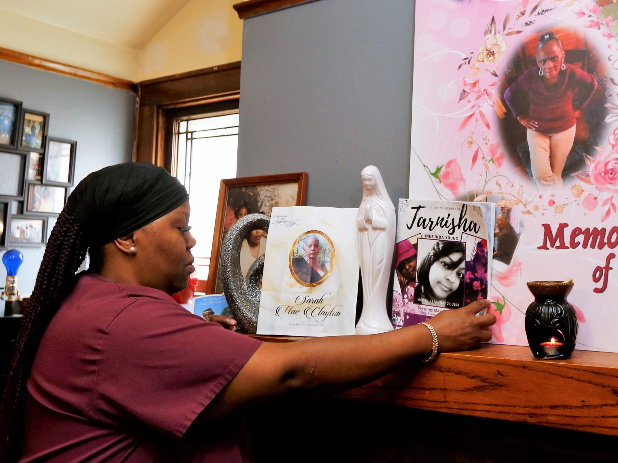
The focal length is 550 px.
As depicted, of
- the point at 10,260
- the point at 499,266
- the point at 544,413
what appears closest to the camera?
the point at 544,413

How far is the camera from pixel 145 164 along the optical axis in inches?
45.2

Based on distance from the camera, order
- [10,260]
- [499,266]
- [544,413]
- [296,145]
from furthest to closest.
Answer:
[10,260]
[296,145]
[499,266]
[544,413]

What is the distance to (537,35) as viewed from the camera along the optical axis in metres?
1.18

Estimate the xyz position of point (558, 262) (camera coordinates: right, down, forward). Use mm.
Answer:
(525, 66, 1096)

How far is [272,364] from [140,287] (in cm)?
30

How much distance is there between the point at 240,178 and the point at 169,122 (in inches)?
56.9

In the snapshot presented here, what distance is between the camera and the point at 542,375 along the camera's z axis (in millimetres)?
902

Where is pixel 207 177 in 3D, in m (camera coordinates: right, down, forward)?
(-0.49, -0.26, 2.74)

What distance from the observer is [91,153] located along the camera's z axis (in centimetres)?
300

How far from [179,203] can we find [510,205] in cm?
70

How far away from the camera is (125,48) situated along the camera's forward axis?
9.99 feet

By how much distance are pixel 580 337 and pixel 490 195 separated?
1.18ft

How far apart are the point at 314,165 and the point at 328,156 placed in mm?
52

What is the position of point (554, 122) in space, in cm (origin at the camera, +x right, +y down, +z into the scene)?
(53, -24, 113)

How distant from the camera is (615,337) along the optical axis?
1.01 m

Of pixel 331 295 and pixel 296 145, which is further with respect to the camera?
pixel 296 145

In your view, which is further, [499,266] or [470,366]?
[499,266]

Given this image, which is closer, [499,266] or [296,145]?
[499,266]

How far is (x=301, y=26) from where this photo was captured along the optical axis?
1.61 metres

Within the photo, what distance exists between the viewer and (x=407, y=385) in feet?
3.50

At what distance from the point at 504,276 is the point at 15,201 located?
246 centimetres

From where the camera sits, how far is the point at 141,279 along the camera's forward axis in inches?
42.9
